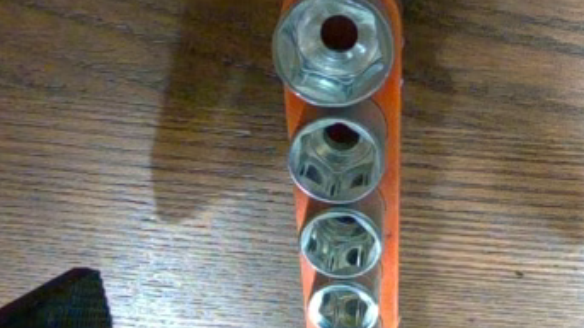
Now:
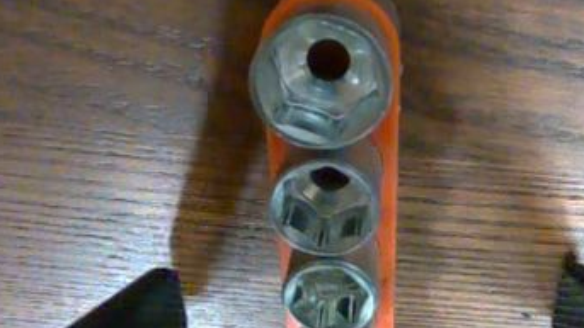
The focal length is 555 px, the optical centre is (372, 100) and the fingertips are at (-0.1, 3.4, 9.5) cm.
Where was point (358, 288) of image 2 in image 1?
[365, 237]
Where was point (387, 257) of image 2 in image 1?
[392, 210]
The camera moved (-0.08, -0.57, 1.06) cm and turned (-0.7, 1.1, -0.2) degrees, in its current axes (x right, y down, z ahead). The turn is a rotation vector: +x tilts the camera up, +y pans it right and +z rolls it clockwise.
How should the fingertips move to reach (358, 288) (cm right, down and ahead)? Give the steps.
Match in image 1: (365, 237)
Lens distortion: small
Without the rotation = (365, 237) rotated by (0.7, -1.1, 0.2) degrees = (354, 230)
Shift in y = 230 - 288 = -58 px
Pixels from centre = 230 - 100 = 130 px
Depth = (focal length * move down - pixels from centre * move ahead) / shift = (555 * (-0.57) - 130 * 1.06) / (-58) = (-316.35 - 137.8) / (-58) = -454.15 / (-58) = 7.8 cm
Right of the camera = (x - centre x) * depth / focal length = (358 - 372) * 7.8 / 555 = -0.2 cm
Down from the camera = (y - centre y) * depth / focal length = (288 - 100) * 7.8 / 555 = 2.6 cm
From the fingertips = (right, down, depth) - fingertips = (-0.2, 2.6, 7.8) - (-0.1, 3.4, 9.5) = (-0.1, -0.8, -1.7) cm
Is that point where the fingertips would close? maybe
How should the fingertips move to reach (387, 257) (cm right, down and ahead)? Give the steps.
Match in image 1: (392, 210)
Lens distortion: small
Without the rotation = (392, 210) rotated by (0.7, -1.1, 0.2) degrees = (381, 203)
Shift in y = 203 - 257 = -54 px
Pixels from centre = 203 - 100 = 103 px
Depth = (focal length * move down - pixels from centre * move ahead) / shift = (555 * (-0.57) - 103 * 1.06) / (-54) = (-316.35 - 109.18) / (-54) = -425.53 / (-54) = 7.9 cm
Right of the camera = (x - centre x) * depth / focal length = (387 - 372) * 7.9 / 555 = 0.2 cm
Down from the camera = (y - centre y) * depth / focal length = (257 - 100) * 7.9 / 555 = 2.2 cm
From the fingertips = (right, down, depth) - fingertips = (0.2, 2.2, 7.9) - (-0.1, 3.4, 9.5) = (0.3, -1.2, -1.6) cm
Is that point where the fingertips would close? maybe
